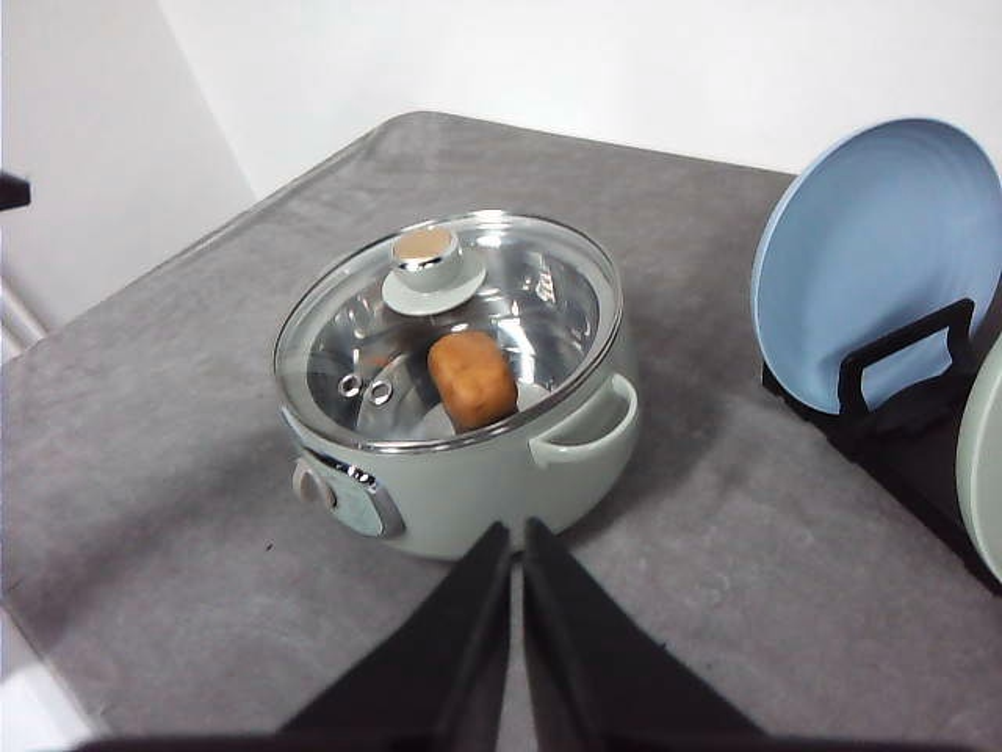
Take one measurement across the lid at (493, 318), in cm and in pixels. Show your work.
Real span ≈ 23.5 cm
Opposite edges: (279, 382), (619, 282)
Apparent span = sqrt((619 - 279)^2 + (382 - 282)^2) = 354 px
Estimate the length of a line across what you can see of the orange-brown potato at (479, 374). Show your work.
Real span ≈ 5.0 cm
Opposite edges: (441, 391), (505, 363)
Apparent span = sqrt((505 - 441)^2 + (391 - 363)^2) = 70 px
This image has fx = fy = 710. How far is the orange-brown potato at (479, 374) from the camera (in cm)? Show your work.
Distance = focal length * real span / apparent span = 710 * 5.0 / 70 = 50.7 cm
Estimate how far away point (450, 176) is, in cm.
91.5
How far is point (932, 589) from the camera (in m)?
0.423
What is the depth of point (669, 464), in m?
0.524
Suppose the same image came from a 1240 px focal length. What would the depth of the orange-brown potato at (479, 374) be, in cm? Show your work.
Distance = focal length * real span / apparent span = 1240 * 5.0 / 70 = 88.6 cm
